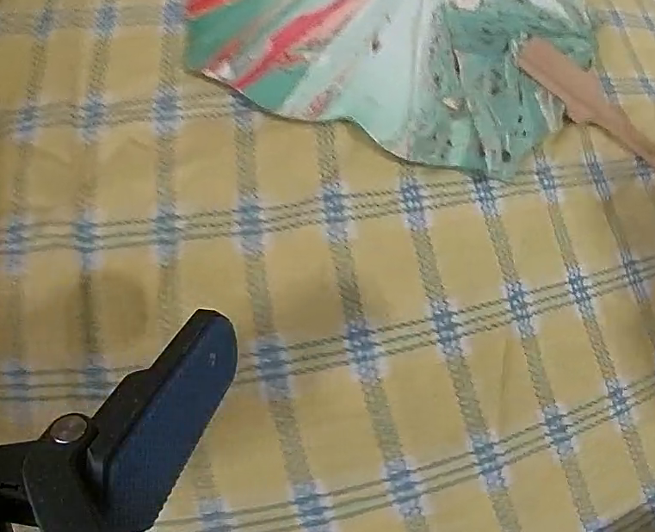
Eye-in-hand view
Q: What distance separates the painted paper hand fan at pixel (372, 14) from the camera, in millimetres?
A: 203 mm
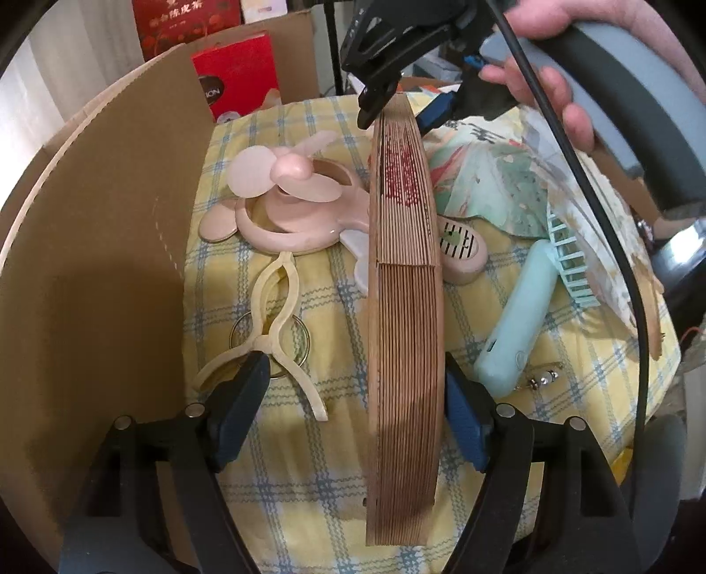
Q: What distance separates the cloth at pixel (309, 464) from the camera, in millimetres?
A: 103 mm
